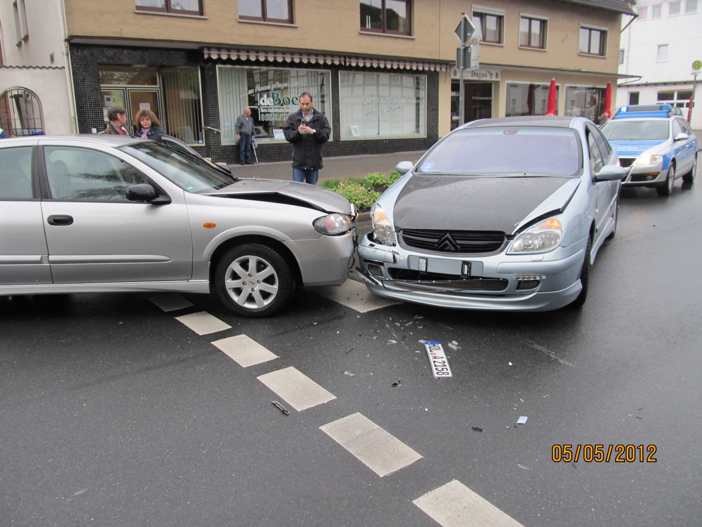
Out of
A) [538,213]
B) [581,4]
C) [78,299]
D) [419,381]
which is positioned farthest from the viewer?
[581,4]

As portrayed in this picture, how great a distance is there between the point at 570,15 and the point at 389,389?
28.1 meters

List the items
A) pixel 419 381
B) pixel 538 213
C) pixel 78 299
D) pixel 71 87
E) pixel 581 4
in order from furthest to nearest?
pixel 581 4
pixel 71 87
pixel 78 299
pixel 538 213
pixel 419 381

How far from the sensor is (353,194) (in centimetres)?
883

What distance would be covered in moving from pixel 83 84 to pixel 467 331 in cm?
1364

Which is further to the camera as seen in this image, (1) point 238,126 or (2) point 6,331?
(1) point 238,126

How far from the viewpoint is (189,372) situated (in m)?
4.02

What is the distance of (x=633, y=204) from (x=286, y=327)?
331 inches

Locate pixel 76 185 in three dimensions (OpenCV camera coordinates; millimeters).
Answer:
(-2302, -656, 4926)

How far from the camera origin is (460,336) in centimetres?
456

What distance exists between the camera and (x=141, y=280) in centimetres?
492

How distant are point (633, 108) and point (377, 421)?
1440cm

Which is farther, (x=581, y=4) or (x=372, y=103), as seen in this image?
(x=581, y=4)

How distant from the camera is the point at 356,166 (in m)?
17.0

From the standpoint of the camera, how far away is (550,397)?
141 inches

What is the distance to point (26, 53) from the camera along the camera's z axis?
755 inches

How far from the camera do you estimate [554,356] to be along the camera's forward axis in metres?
4.17

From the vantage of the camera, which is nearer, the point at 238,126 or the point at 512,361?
the point at 512,361

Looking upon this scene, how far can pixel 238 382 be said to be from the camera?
386 cm

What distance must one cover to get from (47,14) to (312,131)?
1112cm

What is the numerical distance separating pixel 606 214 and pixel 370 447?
4684 millimetres

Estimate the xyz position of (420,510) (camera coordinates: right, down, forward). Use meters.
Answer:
(0.30, 1.08, 2.57)

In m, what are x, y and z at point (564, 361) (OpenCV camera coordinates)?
(1.49, 0.68, 4.09)
